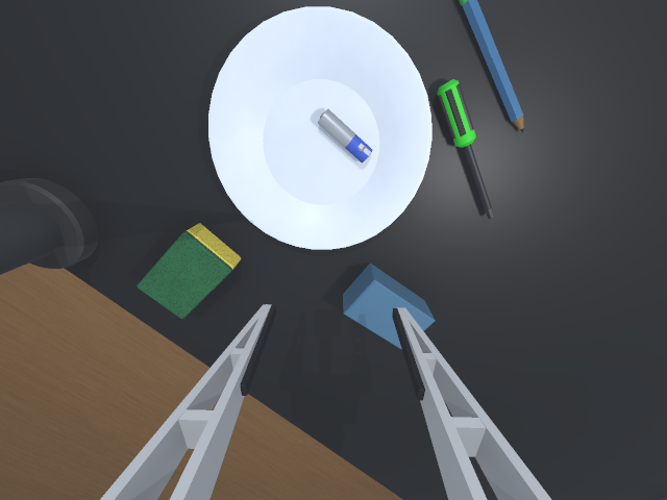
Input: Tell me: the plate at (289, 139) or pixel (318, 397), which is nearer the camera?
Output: The plate at (289, 139)
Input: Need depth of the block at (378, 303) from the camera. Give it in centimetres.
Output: 25.6 cm
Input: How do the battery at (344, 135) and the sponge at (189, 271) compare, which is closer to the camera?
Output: The battery
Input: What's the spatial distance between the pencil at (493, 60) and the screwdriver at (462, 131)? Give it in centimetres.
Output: 5.4 cm
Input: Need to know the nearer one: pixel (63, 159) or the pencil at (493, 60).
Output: The pencil at (493, 60)
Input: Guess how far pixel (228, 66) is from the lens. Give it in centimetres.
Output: 19.6 cm
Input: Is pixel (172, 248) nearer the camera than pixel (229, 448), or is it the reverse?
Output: Pixel (172, 248)
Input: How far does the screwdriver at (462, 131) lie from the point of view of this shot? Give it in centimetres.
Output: 21.5 cm
